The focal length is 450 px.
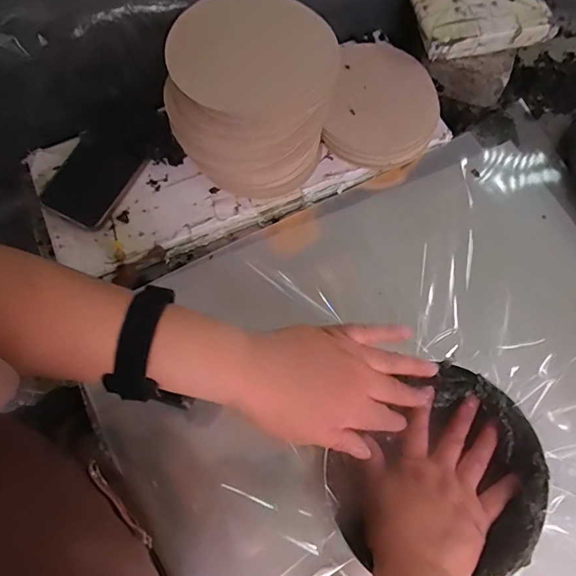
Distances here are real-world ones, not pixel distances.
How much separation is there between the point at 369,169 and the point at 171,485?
41.1cm

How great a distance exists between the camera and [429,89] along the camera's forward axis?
51.7 centimetres

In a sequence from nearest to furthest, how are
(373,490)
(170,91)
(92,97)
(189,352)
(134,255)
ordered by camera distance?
1. (189,352)
2. (373,490)
3. (170,91)
4. (134,255)
5. (92,97)

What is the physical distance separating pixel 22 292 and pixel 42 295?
11 millimetres

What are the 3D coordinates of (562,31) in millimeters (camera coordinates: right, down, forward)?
(363, -339, 600)

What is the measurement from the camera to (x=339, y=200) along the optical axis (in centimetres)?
51.9

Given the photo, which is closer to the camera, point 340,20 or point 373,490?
point 373,490

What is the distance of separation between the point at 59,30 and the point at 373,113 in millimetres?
333

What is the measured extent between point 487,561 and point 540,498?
0.208ft

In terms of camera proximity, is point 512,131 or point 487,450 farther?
point 512,131

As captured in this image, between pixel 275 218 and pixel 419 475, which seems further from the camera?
pixel 275 218

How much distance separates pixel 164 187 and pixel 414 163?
28.8cm

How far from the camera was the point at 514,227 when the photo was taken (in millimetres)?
499

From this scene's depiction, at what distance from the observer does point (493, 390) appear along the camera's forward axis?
0.374 meters

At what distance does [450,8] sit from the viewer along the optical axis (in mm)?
506

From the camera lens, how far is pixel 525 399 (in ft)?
1.203

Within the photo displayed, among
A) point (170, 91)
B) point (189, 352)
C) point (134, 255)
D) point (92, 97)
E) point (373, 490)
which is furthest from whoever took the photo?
point (92, 97)

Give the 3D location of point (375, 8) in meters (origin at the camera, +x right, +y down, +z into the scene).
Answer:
(0.106, -0.338, 0.550)

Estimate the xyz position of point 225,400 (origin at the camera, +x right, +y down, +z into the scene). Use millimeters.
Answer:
(-42, 76, 304)

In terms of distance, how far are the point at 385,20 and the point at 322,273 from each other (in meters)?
0.337

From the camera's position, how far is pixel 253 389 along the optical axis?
307mm

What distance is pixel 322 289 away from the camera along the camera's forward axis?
482 mm

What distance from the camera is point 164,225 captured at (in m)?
0.483
